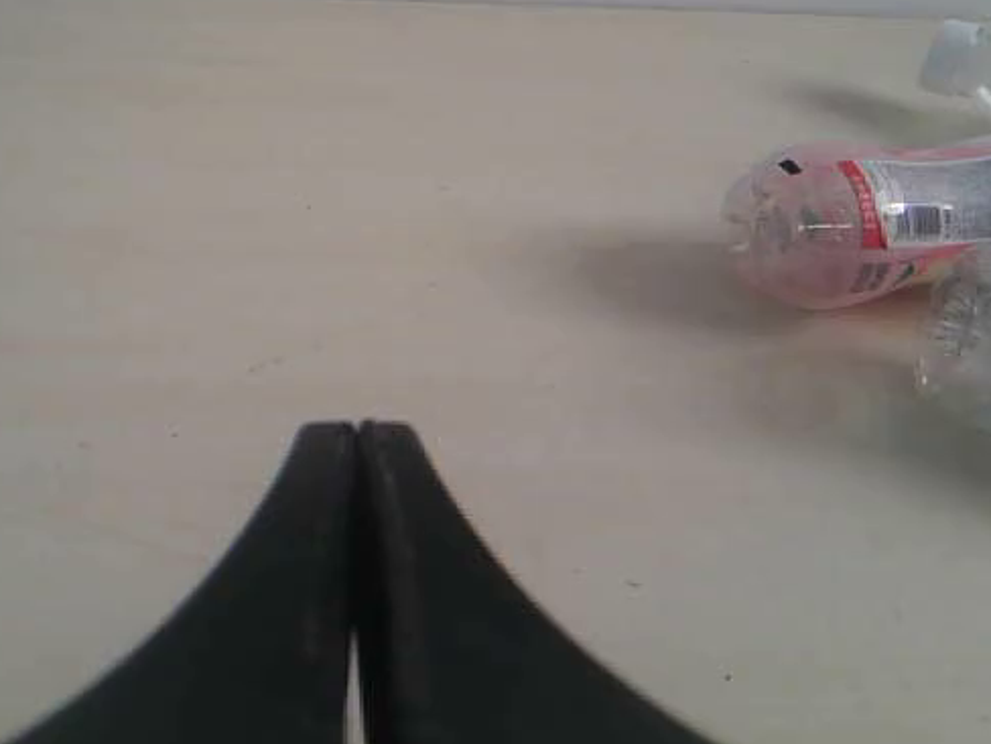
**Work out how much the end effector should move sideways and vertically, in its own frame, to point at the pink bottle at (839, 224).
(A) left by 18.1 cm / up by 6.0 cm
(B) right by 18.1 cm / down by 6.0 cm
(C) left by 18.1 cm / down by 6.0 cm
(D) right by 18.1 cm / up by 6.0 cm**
B

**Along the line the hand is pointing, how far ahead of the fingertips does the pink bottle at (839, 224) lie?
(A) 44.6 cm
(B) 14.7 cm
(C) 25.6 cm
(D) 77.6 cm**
C

